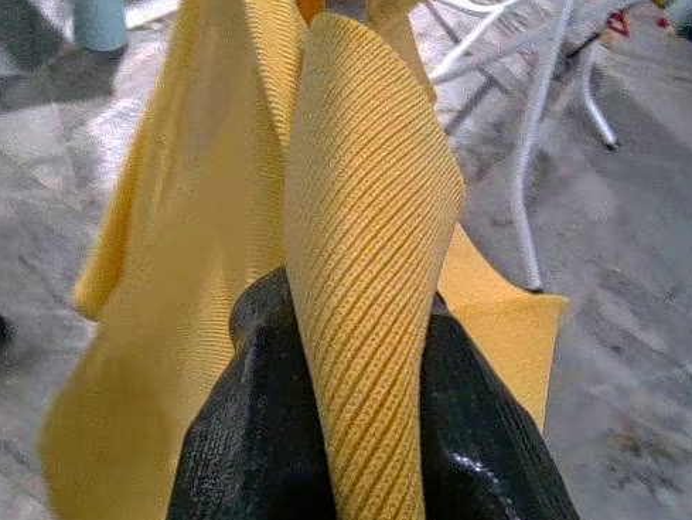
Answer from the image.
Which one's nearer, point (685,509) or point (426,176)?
Point (426,176).
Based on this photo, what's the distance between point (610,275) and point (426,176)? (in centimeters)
126cm.
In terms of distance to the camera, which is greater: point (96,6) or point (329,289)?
Point (96,6).
